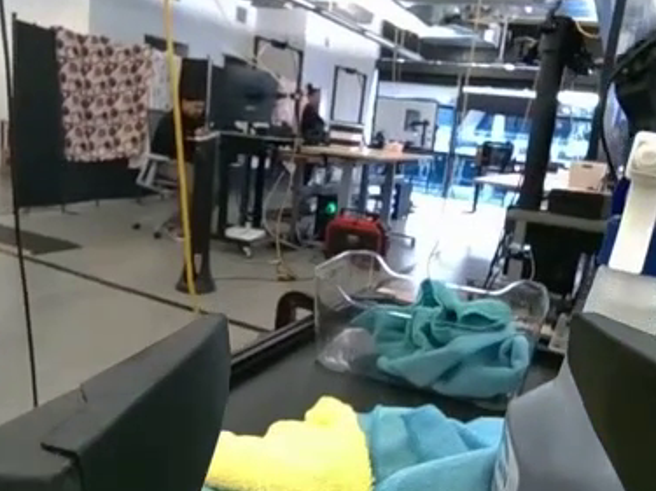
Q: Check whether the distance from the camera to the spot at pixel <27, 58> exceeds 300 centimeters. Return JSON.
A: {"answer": true}
